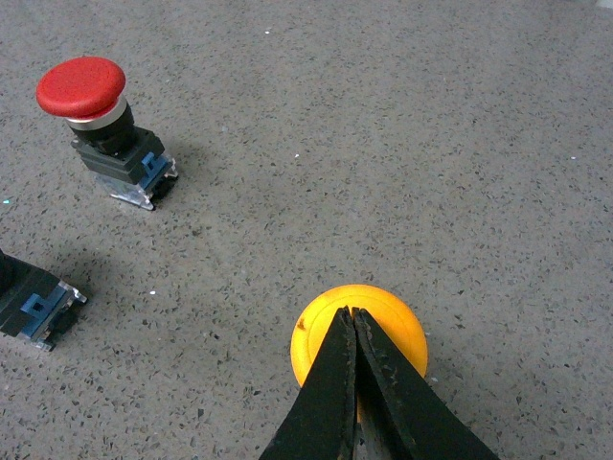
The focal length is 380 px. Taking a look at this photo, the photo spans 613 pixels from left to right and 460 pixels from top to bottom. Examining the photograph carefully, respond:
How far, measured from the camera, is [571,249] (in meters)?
0.210

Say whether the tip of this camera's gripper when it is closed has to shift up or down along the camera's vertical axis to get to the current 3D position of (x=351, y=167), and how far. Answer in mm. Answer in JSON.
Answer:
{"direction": "up", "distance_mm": 66}

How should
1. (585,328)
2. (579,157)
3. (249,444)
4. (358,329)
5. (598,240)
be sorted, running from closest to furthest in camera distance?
(358,329) < (249,444) < (585,328) < (598,240) < (579,157)

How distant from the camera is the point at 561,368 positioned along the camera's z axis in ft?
0.582

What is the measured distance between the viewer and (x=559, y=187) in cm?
23.3

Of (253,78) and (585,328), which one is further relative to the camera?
(253,78)

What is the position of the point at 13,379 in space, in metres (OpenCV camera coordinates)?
(-0.140, 0.069, 0.181)

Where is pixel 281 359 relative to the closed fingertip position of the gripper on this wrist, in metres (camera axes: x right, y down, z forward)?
(-0.020, 0.038, 0.083)

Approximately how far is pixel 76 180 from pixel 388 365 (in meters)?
0.245

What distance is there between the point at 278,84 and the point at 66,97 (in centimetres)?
15.9

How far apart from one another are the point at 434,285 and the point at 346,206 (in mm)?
68

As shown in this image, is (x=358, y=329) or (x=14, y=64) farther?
(x=14, y=64)

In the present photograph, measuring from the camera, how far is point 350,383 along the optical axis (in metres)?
0.071

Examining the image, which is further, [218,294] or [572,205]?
[572,205]

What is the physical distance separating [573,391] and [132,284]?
222 mm

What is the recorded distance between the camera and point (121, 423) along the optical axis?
0.556 feet

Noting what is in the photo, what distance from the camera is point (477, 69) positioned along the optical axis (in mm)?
294

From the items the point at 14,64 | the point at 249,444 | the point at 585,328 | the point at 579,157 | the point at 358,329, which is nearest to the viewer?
the point at 358,329

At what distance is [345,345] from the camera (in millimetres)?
82

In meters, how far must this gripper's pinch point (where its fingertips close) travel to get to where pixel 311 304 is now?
0.017

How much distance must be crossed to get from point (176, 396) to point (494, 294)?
16.5 cm

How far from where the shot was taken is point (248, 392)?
17.6 centimetres

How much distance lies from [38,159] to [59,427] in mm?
177

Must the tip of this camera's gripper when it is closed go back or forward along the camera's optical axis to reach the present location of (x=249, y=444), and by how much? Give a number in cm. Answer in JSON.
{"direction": "forward", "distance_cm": 6.4}

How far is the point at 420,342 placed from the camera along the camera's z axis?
0.352 feet

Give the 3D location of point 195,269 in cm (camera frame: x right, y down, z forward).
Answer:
(-6.1, 1.9, 21.0)

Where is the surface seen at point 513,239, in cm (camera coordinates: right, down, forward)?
(11.7, 0.3, 21.4)
